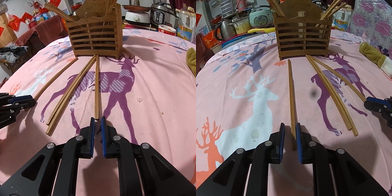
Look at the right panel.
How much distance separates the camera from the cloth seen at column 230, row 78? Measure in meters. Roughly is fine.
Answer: Depth: 0.19 m.
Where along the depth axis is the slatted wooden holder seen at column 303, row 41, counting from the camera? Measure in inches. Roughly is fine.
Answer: About 8 in.
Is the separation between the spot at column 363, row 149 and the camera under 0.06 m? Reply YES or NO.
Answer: NO
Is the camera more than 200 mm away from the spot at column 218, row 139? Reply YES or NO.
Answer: NO
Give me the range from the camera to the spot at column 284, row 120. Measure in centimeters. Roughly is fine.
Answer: It's roughly 13 cm from the lens.
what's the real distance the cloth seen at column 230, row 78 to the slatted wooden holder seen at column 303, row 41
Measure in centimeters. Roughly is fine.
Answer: Roughly 21 cm in a straight line.
